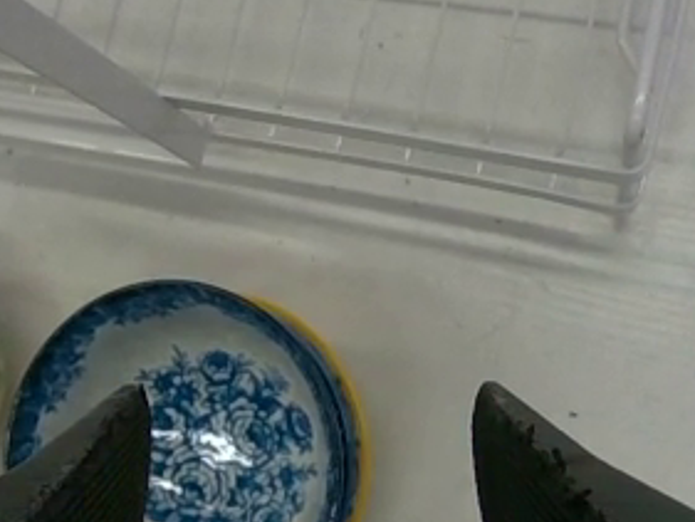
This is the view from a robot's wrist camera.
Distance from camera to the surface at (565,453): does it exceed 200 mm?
No
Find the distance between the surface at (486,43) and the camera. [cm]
39.3 cm
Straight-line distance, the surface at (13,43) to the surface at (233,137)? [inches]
7.6 in
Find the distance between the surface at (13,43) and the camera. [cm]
22.4 cm
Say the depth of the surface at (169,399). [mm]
355 mm
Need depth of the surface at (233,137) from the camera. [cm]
41.6 cm
